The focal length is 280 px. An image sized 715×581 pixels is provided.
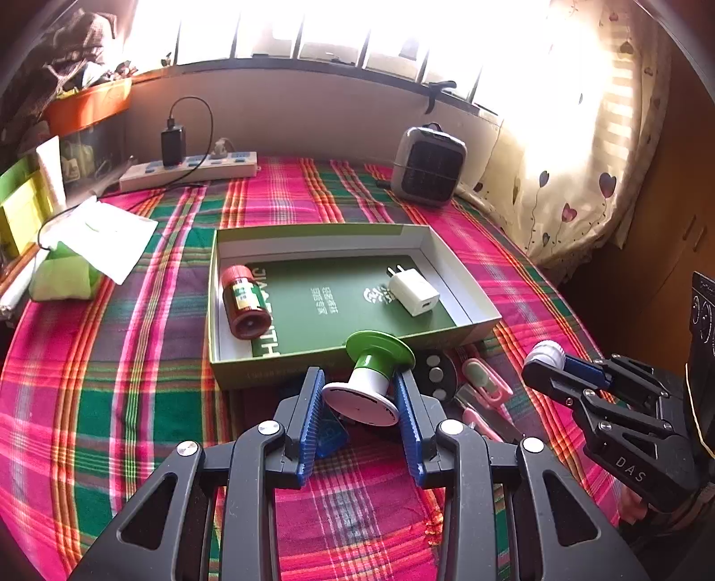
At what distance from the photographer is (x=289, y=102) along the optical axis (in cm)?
45.5

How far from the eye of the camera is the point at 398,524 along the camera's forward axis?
12.9 cm

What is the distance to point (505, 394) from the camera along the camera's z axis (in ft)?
0.621

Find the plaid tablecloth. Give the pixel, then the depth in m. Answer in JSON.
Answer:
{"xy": [134, 358], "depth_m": 0.159}

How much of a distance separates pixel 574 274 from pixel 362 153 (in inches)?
33.67

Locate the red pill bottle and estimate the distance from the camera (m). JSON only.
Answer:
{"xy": [244, 302], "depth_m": 0.180}

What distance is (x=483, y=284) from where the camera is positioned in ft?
1.072

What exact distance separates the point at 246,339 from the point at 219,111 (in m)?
0.541

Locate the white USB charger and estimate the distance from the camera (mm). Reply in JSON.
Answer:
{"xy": [414, 293], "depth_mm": 247}

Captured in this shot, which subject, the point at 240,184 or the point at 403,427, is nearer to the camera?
the point at 403,427

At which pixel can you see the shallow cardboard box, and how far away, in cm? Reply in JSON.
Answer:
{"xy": [474, 313], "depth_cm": 26.4}

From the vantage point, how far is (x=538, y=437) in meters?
0.186

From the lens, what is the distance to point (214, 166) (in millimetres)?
365

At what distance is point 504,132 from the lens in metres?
0.506

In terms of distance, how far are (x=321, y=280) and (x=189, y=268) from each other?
13.4cm

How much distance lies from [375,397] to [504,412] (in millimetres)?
170

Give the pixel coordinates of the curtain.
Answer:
(581, 179)

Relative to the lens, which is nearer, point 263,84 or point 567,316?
point 567,316

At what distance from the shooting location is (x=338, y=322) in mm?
229

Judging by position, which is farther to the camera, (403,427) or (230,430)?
(230,430)

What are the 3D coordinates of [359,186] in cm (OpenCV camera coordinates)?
(0.4, -20.7, 45.7)

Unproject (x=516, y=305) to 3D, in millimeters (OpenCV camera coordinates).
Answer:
(206, 1, 313)
